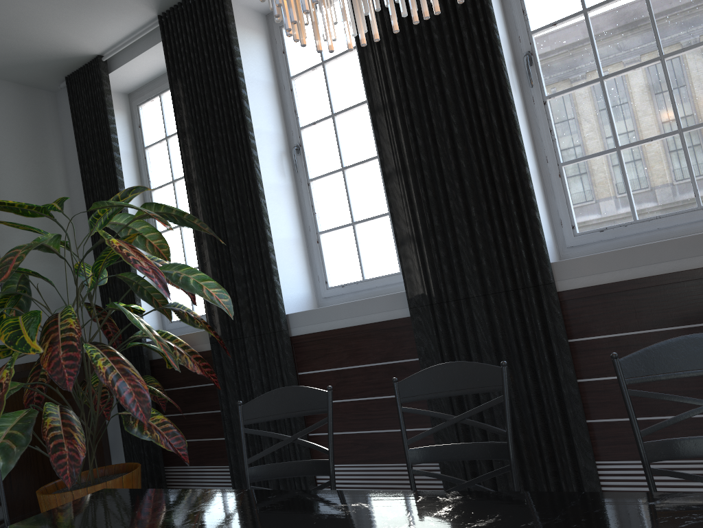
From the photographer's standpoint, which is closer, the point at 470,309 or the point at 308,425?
the point at 470,309

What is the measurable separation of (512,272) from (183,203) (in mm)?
2748

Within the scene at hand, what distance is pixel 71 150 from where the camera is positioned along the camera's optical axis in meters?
4.80

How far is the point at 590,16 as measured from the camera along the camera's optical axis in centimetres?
293

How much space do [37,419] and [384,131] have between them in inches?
122

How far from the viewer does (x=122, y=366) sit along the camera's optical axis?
2959 mm

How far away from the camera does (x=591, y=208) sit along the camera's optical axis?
2.94 metres

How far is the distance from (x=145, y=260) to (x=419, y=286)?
134cm

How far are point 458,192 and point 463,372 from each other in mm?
1170

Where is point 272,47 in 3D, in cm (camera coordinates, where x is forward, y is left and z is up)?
(405, 53, 128)

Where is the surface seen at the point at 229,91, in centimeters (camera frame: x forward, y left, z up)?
(370, 74, 90)

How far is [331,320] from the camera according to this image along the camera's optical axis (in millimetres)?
3378

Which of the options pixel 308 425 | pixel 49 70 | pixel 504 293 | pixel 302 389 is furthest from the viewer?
pixel 49 70

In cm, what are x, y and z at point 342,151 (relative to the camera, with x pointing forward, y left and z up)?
(376, 5, 54)

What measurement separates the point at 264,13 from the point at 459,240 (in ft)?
7.26

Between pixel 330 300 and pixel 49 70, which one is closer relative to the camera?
pixel 330 300

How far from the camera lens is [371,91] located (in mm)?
3133

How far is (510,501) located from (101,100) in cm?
407

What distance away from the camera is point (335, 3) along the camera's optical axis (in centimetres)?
378

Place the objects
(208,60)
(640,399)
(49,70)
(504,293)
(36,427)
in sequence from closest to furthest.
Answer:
(640,399) < (504,293) < (208,60) < (36,427) < (49,70)

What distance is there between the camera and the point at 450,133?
2.90m

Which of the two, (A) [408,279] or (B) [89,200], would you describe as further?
(B) [89,200]

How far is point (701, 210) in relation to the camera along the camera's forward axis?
265 cm
